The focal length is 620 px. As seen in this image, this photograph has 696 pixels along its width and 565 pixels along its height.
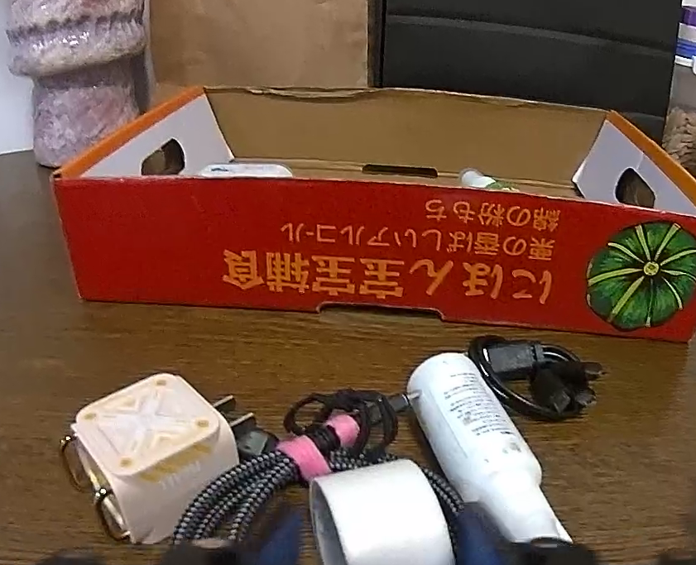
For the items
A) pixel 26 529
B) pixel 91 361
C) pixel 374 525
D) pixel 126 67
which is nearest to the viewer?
pixel 374 525

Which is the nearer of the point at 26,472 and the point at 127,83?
the point at 26,472

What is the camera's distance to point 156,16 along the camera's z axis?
534 millimetres

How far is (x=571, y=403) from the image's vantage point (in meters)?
0.232

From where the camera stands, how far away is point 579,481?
20.5 centimetres

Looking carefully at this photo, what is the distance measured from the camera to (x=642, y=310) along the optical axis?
278 mm

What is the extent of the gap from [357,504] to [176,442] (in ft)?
0.212

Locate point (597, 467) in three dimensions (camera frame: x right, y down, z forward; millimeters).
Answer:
(94, 68, 211)

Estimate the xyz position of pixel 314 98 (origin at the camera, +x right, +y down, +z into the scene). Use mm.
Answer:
(-27, -145, 474)

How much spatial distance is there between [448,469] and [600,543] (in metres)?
0.058

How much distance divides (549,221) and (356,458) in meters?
0.138

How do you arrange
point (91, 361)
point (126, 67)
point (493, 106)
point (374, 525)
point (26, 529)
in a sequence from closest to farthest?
point (374, 525), point (26, 529), point (91, 361), point (493, 106), point (126, 67)

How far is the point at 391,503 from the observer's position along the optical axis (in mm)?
143

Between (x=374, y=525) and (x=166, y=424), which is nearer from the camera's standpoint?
(x=374, y=525)

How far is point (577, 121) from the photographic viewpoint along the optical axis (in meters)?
0.453

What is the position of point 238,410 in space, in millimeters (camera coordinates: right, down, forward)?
(-44, 50, 240)

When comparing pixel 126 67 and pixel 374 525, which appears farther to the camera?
pixel 126 67

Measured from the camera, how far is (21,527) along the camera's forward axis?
18.2 centimetres

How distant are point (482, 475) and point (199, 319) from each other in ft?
0.563

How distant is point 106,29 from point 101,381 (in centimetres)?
36.7

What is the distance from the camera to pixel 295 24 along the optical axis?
0.513 m

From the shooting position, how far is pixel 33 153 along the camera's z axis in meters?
0.592

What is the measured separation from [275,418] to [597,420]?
0.429ft
